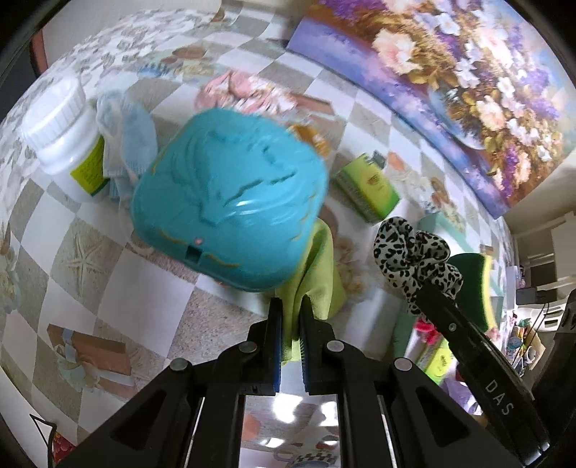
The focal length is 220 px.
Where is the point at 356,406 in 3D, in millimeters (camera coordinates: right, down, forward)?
(20, 46, 50)

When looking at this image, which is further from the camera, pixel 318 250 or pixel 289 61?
pixel 289 61

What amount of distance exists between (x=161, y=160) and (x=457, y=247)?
34.5 centimetres

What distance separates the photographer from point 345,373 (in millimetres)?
65

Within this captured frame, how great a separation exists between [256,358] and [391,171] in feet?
0.866

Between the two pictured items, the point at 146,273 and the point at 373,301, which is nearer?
the point at 146,273

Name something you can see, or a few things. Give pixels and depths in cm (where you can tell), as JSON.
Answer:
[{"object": "lime-green cloth", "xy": [320, 259], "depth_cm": 12.0}, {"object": "white bottle", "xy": [64, 133]}, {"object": "teal plastic box", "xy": [230, 201], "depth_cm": 8.5}]

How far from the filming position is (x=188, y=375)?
2.48 inches

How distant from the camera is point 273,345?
83 mm

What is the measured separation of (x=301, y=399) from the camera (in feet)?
0.518

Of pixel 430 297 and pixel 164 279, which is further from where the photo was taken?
pixel 164 279

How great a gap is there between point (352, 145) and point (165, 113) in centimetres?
21.4

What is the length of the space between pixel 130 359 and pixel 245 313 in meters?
0.104

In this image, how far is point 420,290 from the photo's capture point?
0.132 metres

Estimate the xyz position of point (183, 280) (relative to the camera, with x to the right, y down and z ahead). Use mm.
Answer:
(-78, 25, 152)

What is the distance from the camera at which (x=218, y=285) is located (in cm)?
16.0

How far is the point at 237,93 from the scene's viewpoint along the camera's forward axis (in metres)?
0.171

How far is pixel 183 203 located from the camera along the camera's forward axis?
8.0 cm
